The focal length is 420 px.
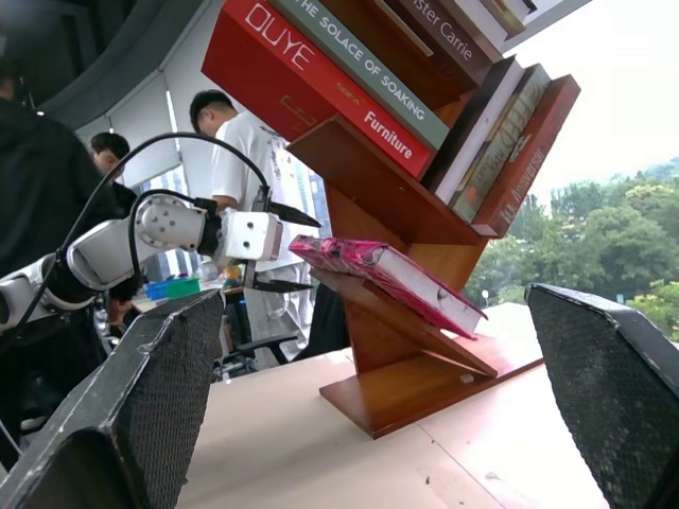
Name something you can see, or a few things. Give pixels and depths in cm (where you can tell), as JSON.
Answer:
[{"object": "pink book", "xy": [386, 274], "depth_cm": 37.3}, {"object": "wooden bookshelf", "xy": [424, 351]}]

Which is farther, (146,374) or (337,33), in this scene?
(337,33)

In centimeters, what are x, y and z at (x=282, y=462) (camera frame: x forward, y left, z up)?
(43.1, 5.3, -21.9)

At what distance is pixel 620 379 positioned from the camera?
2.70 inches

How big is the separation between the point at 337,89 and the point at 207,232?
19.3 cm

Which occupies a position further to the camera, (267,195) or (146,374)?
(267,195)

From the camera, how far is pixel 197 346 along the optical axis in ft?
0.276

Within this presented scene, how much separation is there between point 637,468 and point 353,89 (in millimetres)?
400

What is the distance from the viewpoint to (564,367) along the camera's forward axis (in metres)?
0.085

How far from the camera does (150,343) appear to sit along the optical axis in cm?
6.9

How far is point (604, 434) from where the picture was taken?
73mm

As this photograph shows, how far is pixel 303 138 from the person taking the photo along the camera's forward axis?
47.9cm

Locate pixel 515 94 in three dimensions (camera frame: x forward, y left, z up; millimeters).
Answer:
(487, -214, 187)

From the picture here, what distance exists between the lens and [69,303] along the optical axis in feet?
1.437

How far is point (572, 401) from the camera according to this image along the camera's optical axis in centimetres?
8.3

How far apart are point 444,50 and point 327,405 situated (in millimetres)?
445

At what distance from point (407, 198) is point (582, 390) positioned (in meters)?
0.413

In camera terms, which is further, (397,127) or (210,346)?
(397,127)
